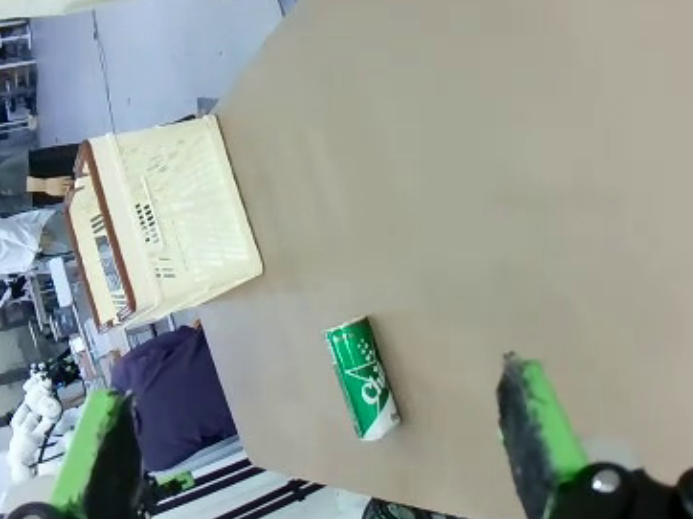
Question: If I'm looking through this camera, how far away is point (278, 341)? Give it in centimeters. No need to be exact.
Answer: 103 centimeters.

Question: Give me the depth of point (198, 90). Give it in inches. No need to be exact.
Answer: 144 inches.

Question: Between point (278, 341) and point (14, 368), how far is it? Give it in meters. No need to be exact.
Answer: 6.52 meters.

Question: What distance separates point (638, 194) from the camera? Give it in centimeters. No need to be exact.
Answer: 44 centimeters.

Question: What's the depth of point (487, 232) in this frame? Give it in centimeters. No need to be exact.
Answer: 58 centimeters.

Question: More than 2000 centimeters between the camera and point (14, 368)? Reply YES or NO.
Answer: NO.

